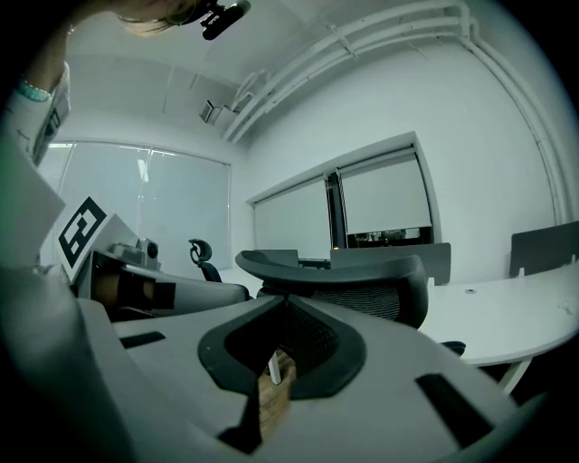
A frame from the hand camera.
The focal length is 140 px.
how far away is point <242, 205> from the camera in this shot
202.7 cm
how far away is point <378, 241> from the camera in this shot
98.4 cm
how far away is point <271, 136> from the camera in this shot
167.4 cm
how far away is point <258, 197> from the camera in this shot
191.2 cm
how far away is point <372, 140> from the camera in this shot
82.8 cm
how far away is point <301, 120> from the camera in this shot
130.8 cm
